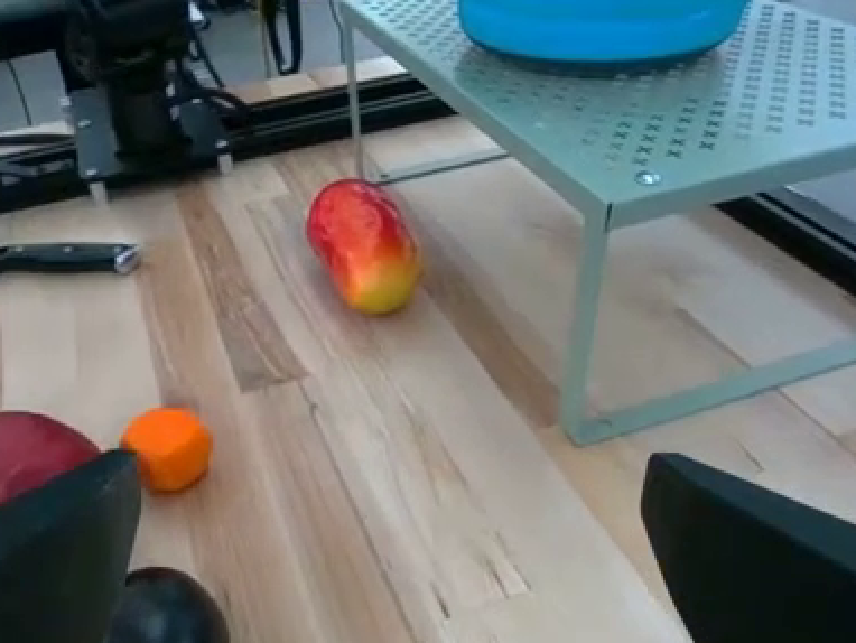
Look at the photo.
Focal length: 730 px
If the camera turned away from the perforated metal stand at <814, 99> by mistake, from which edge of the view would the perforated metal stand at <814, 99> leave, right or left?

Right

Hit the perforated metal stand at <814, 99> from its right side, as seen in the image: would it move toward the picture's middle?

Yes

